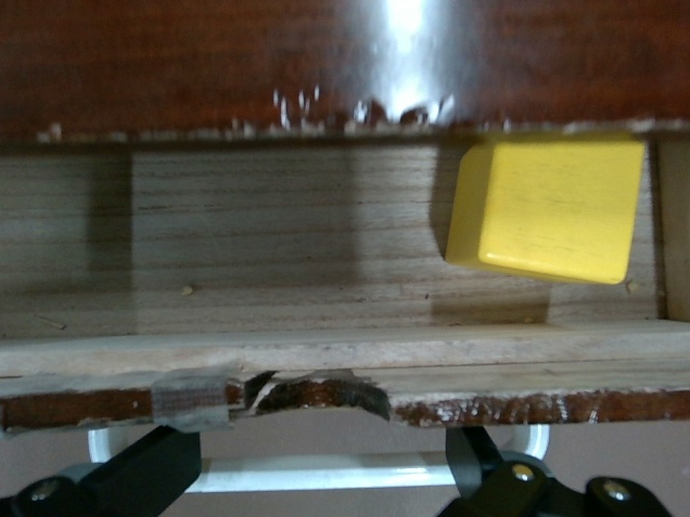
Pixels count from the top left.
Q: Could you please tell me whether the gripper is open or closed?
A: The gripper is open, with its black fingers spread apart.
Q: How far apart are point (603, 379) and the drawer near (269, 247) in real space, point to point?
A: 4.8 in
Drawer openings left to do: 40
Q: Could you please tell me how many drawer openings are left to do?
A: 40 drawer openings
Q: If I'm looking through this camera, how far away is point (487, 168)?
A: 5.6 in
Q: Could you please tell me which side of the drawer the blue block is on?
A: The block is on the right side of the drawer, but it is yellow rather than blue.
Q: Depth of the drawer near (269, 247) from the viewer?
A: 6.7 in
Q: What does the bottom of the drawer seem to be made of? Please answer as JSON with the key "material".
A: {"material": "wood"}
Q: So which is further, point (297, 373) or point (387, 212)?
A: point (387, 212)
